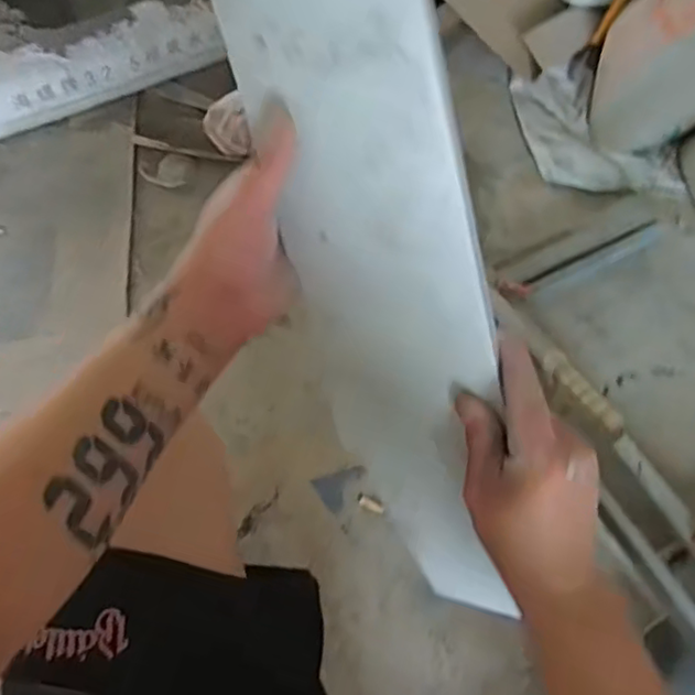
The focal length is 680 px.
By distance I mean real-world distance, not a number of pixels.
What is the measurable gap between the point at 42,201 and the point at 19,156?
0.415ft

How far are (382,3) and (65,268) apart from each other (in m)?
1.070

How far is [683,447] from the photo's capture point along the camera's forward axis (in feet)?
3.454

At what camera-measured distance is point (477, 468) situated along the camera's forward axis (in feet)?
1.330

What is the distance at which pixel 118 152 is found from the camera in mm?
1325

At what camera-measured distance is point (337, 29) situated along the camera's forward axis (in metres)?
0.346

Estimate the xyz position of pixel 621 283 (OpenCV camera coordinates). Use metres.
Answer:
(0.469, -0.112, 1.160)

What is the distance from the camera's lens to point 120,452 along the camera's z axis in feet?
1.277

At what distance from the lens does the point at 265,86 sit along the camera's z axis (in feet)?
1.269

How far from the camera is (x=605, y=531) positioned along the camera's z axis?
893mm

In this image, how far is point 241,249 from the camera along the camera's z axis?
1.332 ft

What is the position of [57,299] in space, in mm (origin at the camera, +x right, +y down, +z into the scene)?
(-528, -91, 1236)

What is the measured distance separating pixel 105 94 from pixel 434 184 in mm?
1219

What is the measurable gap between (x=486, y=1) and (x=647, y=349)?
0.948 m

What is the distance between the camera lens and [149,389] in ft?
1.287

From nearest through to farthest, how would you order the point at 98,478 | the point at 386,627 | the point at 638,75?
the point at 98,478 → the point at 386,627 → the point at 638,75

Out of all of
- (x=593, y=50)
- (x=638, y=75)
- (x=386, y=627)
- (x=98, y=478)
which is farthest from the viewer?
(x=593, y=50)

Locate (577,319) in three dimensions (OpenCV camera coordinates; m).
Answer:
(0.384, -0.048, 1.131)

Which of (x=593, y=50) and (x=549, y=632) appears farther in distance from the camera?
(x=593, y=50)

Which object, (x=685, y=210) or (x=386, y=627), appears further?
(x=685, y=210)

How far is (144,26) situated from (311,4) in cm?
115.7

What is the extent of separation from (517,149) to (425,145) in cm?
106.8
